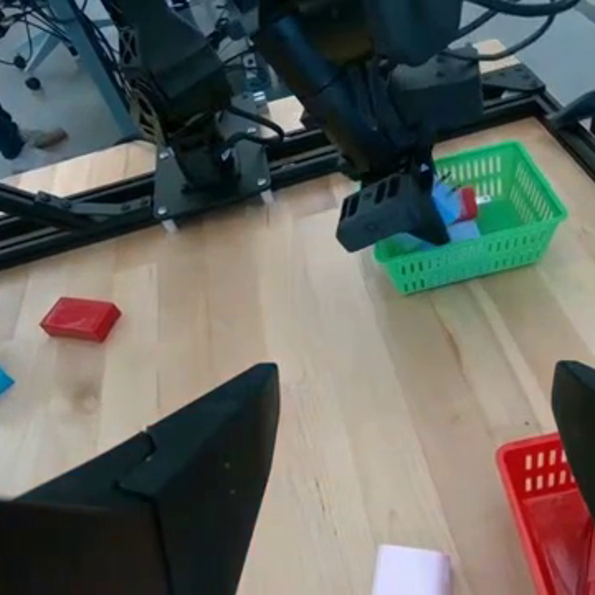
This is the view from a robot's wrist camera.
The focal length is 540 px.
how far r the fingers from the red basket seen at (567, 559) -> 25.9 centimeters
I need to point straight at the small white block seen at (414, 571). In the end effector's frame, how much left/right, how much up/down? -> 1.2 centimeters right / 19.0 centimeters down
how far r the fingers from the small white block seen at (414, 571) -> 22.8 centimeters
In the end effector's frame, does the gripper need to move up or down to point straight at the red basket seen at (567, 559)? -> down
